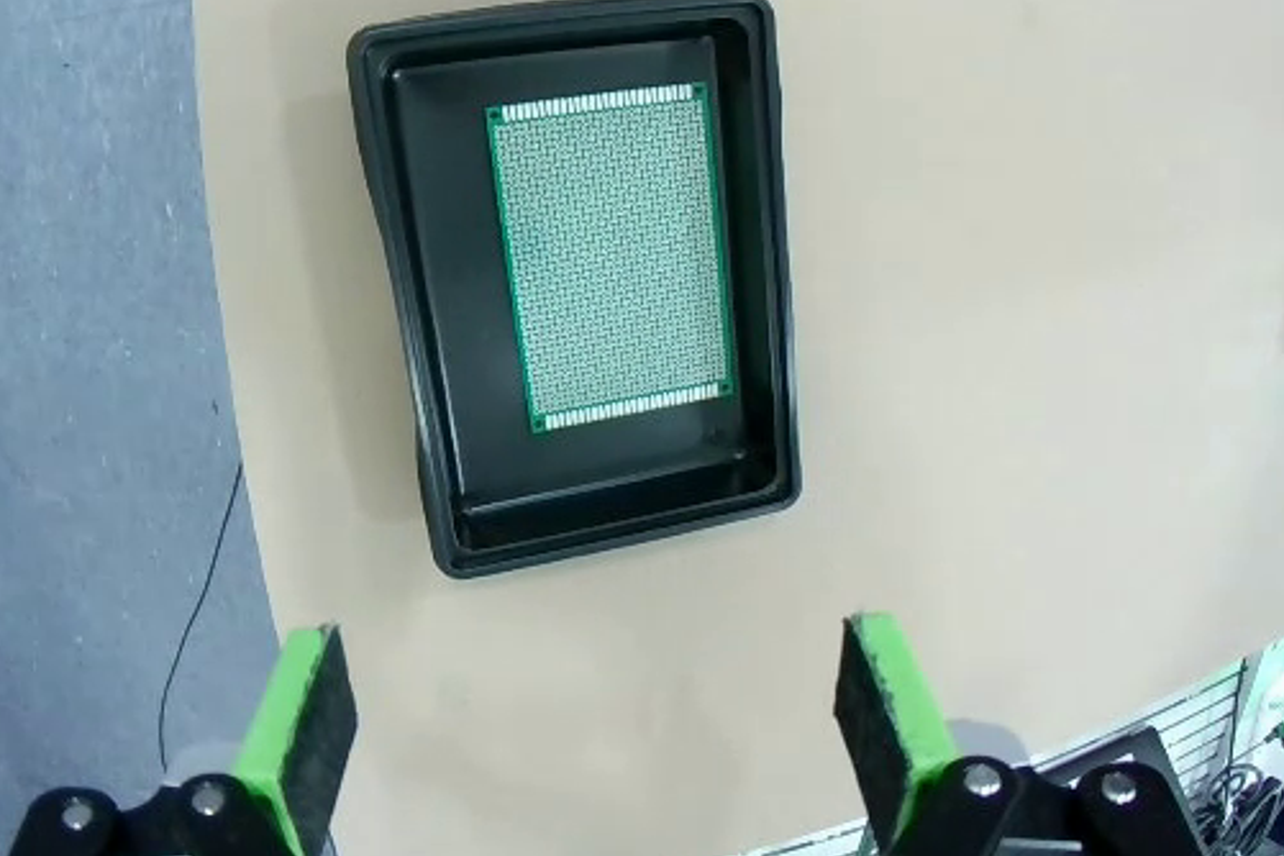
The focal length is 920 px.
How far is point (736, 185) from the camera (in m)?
0.32
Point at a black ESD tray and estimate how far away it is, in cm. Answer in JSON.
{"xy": [518, 495], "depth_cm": 34.5}
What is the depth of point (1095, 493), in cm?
42.7
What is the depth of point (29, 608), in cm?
118.1
